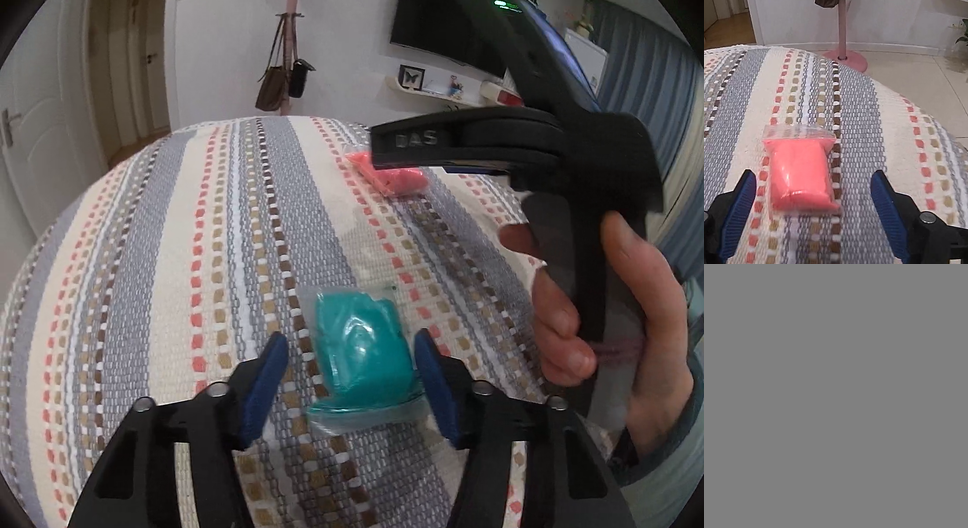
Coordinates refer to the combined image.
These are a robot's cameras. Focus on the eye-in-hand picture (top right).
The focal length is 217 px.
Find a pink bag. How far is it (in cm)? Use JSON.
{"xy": [800, 175], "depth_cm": 12.8}
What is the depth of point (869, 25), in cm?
151.3
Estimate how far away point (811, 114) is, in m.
0.19
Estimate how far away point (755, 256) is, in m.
0.12
